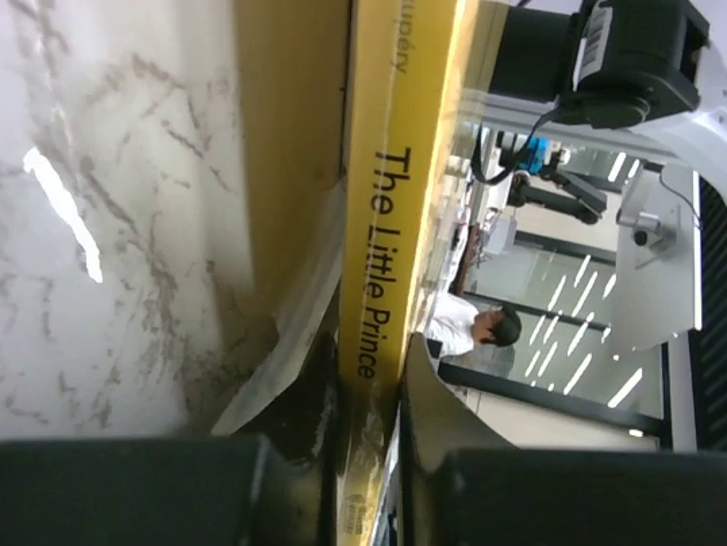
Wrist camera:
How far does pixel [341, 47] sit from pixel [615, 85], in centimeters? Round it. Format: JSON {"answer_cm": 29}
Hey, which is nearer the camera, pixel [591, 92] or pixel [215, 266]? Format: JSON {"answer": "pixel [215, 266]"}
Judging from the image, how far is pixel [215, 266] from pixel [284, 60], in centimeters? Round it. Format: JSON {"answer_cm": 4}
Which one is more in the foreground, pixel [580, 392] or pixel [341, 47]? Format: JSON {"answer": "pixel [341, 47]"}
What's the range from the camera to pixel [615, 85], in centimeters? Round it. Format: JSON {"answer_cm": 34}
